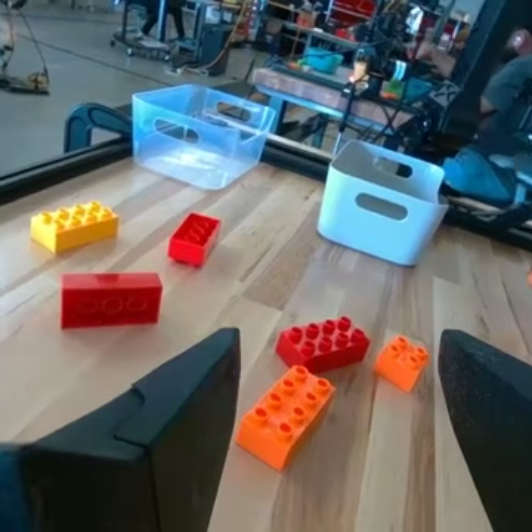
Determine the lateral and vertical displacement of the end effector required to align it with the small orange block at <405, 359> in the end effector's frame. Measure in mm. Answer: Right by 63 mm, down by 127 mm.
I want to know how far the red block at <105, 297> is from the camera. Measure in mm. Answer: Roughly 318 mm.
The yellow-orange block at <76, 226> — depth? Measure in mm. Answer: Roughly 395 mm.
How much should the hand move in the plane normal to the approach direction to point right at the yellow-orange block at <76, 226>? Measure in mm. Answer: Left by 201 mm, down by 45 mm.
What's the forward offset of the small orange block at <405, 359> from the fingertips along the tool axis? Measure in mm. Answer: Roughly 214 mm.
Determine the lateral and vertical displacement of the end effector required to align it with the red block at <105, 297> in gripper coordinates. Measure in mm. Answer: Left by 144 mm, down by 70 mm.
